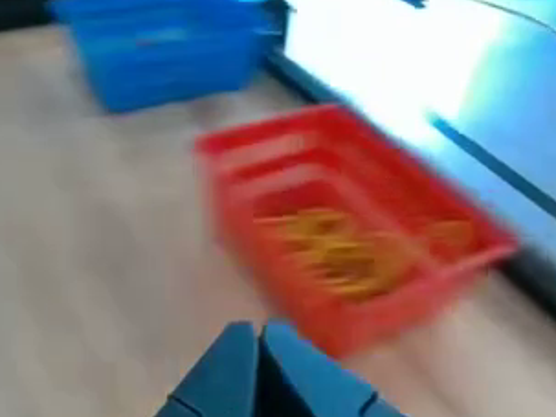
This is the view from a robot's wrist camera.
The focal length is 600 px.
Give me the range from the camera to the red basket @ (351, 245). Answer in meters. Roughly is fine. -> About 0.36 m
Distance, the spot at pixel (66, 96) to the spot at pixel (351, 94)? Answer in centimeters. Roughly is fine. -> About 23 cm
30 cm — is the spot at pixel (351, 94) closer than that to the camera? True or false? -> False
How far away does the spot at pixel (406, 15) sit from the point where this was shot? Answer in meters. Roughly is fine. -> About 2.99 m
